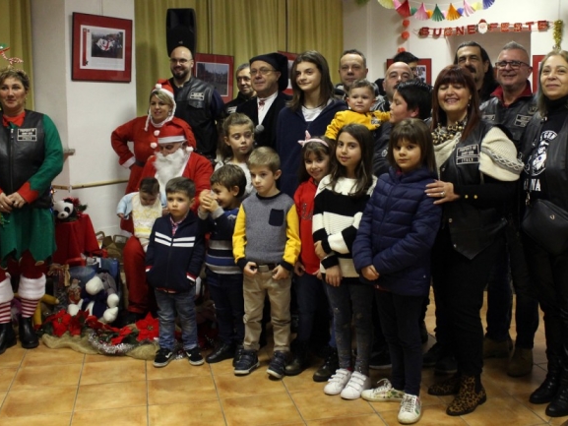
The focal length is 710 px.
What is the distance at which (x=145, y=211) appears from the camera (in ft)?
13.8

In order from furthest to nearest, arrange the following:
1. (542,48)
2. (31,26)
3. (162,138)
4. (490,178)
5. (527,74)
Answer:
1. (542,48)
2. (31,26)
3. (162,138)
4. (527,74)
5. (490,178)

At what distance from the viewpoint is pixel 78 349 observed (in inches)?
160

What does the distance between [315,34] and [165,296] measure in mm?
4569

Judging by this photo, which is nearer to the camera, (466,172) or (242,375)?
(466,172)

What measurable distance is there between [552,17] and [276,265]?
15.6ft

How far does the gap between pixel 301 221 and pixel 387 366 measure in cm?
87

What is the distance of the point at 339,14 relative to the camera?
7844mm

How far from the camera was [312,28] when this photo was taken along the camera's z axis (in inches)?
298

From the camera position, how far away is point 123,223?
4518 mm

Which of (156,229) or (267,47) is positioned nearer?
(156,229)

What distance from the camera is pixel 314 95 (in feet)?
12.2

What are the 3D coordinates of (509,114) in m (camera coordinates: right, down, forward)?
(1.12, -0.49, 3.49)

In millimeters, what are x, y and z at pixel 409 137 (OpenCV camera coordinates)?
(516, -313, 2915)

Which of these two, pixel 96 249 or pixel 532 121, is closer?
pixel 532 121

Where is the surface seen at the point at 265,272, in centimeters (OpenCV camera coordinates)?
(-9, 29, 355)

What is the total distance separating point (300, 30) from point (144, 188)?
3.92 meters

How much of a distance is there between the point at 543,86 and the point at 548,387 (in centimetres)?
135

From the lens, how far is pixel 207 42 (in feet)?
21.7

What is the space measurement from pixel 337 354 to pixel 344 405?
401mm

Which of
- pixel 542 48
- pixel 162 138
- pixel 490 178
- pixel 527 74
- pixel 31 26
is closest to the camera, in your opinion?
pixel 490 178

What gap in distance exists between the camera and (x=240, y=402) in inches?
130

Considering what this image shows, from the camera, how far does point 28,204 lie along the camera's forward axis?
4051mm
